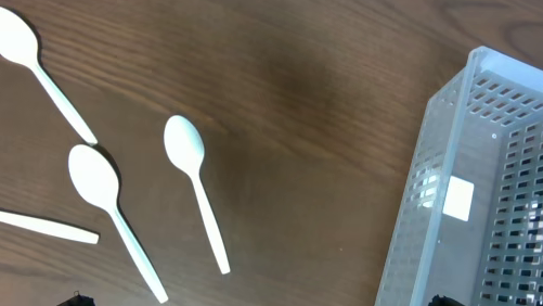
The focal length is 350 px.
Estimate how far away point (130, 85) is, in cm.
36.6
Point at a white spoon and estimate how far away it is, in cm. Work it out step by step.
Position in the image: (184, 148)
Endpoints: (172, 117), (225, 249)
Span in pixels = sqrt((225 - 172)^2 + (249 - 117)^2) = 142 px
True span: about 14.6 cm
Depth = focal length * true span / span in pixels = 350 * 14.6 / 142 = 36.0 cm
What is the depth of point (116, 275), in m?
0.33
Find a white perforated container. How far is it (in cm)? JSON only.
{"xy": [480, 250], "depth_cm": 38.4}
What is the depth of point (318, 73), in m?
0.40
